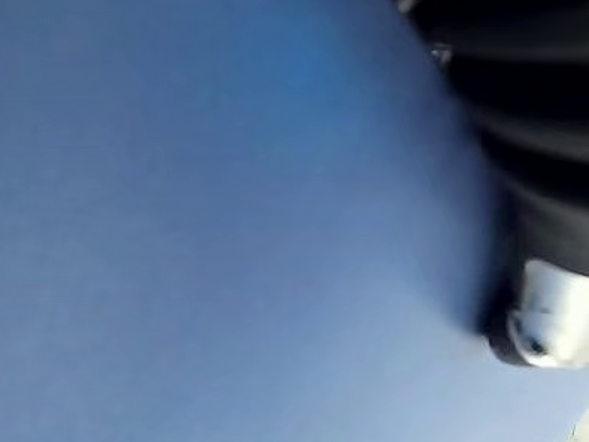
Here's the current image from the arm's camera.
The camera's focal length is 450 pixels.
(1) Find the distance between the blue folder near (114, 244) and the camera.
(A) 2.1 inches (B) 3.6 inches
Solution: A
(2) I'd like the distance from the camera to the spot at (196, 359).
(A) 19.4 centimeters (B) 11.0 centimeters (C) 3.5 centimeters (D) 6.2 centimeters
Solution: D
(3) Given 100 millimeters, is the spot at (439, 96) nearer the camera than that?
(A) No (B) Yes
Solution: B
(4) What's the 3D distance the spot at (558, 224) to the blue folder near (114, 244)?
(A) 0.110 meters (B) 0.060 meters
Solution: B
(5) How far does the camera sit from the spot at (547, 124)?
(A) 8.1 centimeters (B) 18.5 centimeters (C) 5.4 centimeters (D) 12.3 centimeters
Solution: C
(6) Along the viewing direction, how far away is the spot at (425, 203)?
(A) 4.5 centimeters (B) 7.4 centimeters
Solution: B
